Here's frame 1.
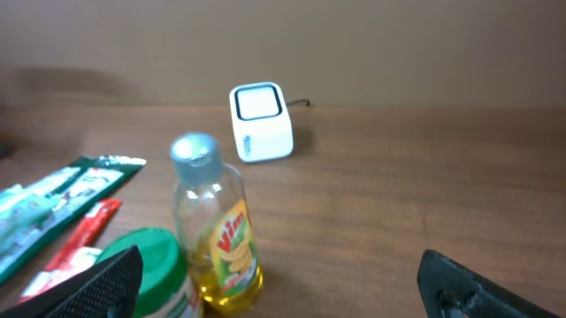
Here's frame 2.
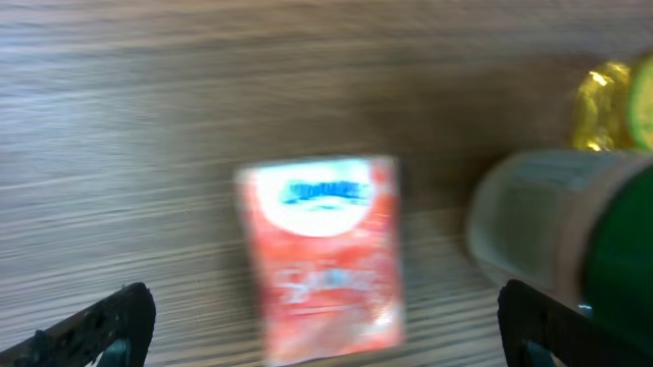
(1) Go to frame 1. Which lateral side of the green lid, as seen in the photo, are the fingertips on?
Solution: right
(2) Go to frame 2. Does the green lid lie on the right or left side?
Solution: right
